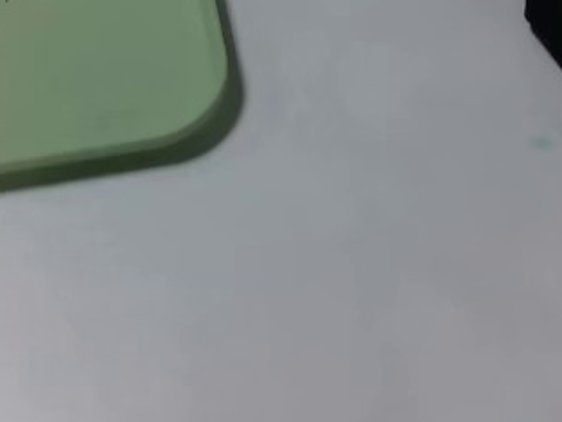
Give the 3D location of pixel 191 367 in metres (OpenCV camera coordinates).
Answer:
(-0.031, 0.053, 0.381)

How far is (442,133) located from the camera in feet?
1.384

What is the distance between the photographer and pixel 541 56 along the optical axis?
437 millimetres

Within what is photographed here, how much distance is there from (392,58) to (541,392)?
142mm

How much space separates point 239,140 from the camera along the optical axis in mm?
422

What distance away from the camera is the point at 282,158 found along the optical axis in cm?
41.8

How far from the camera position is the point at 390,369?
0.380 m

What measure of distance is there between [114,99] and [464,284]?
0.498 feet

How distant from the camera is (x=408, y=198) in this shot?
1.342 feet

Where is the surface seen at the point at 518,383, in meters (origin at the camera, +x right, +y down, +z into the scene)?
(0.079, 0.057, 0.377)

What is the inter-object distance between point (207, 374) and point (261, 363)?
0.019 meters

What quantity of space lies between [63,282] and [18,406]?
46mm

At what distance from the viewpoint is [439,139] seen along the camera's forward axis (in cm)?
42.1

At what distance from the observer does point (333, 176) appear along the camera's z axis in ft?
1.358

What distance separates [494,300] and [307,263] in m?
0.066

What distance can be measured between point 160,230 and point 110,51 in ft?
0.275

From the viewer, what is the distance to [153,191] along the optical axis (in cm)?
41.2

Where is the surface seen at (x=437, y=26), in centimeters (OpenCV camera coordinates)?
(6.4, -7.6, 44.5)
